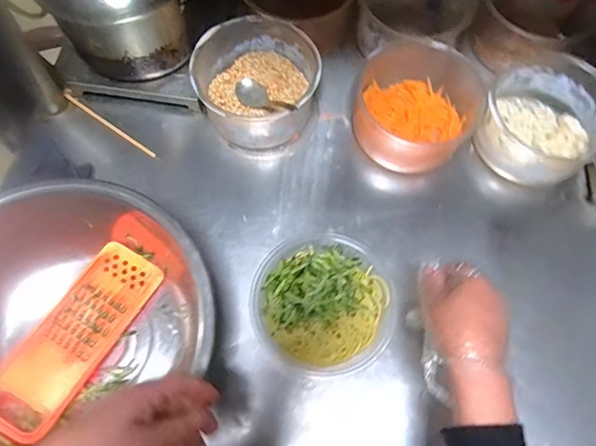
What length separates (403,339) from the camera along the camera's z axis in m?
0.545

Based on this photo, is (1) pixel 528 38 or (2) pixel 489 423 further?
(1) pixel 528 38

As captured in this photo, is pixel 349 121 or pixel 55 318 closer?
pixel 55 318

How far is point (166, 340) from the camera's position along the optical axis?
55.5 cm

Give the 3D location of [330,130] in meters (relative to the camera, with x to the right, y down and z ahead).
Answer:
(0.049, -0.142, 0.672)

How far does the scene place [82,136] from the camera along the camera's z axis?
70.5 centimetres

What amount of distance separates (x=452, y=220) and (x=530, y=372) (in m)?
0.217

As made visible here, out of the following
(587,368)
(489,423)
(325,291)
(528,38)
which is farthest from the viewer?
(528,38)

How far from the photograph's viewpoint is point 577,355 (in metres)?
0.560

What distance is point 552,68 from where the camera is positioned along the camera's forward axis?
643mm

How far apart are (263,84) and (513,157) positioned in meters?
0.382

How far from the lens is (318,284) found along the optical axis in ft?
1.650

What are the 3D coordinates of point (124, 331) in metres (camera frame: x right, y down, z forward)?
(-0.217, 0.136, 0.550)

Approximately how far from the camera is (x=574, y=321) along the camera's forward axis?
0.574m

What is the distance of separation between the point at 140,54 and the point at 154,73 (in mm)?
41

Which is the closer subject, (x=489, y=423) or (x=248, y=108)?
(x=489, y=423)

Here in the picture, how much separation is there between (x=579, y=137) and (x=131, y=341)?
694 mm

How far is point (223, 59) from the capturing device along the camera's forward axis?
669mm

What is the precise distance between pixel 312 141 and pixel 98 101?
0.343m

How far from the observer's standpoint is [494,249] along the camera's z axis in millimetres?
597

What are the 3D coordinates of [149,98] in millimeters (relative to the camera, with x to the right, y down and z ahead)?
(-232, -195, 686)

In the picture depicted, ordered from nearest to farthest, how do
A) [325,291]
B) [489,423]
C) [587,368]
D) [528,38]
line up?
[489,423] → [325,291] → [587,368] → [528,38]

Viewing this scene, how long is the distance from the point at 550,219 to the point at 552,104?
199 millimetres
